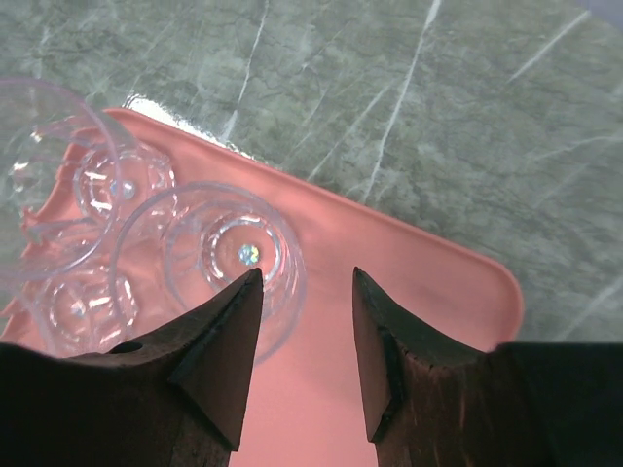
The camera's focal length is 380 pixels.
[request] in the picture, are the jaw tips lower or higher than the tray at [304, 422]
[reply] higher
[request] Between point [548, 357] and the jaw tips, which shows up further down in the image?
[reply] point [548, 357]
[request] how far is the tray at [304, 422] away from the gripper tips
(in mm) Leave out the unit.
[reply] 155
